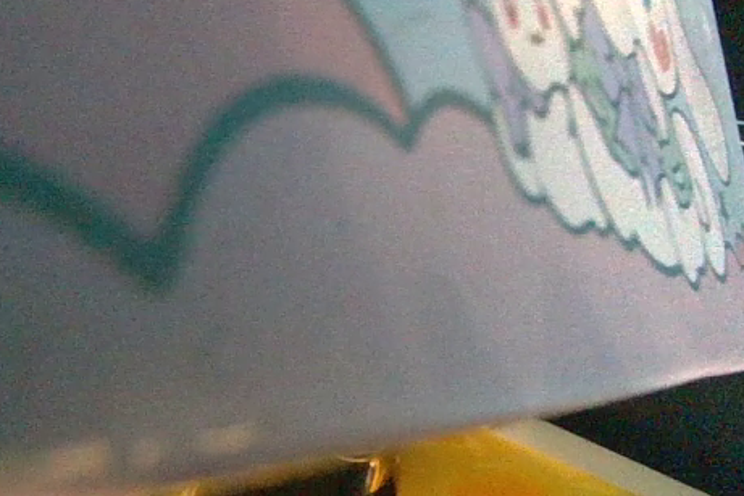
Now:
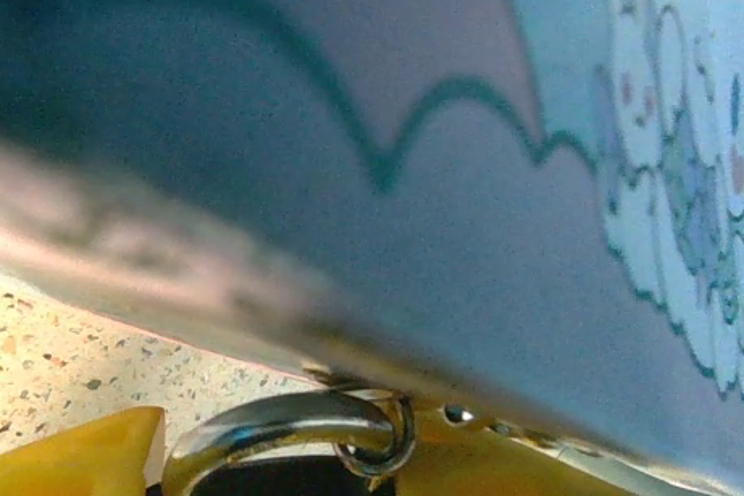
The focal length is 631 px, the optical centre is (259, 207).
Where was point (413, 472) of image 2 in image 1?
on the gripper
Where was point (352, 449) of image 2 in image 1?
moved
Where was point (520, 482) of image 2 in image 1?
on the gripper
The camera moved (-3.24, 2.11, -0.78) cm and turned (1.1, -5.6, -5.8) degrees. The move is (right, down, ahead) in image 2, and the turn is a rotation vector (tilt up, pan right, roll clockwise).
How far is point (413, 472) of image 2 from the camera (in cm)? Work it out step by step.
In image 1: it moves with the camera, so can't triangulate
Depth ≈ 6.9 cm
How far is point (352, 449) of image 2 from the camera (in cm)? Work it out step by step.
In image 1: it moved, so can't triangulate
Depth ≈ 6.2 cm
